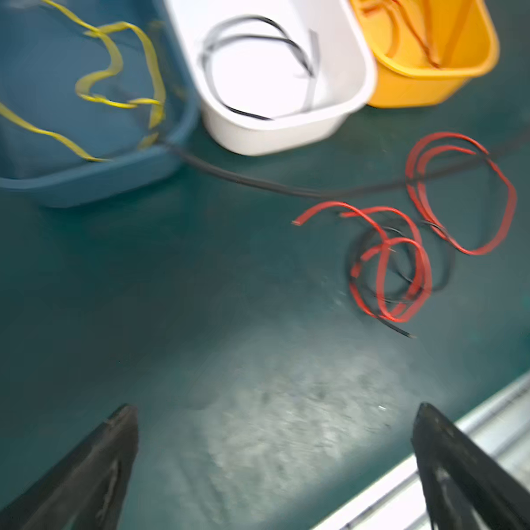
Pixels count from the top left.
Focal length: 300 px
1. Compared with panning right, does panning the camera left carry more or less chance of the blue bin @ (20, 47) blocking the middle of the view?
more
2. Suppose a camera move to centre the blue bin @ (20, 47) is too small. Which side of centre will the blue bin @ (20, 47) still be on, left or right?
left
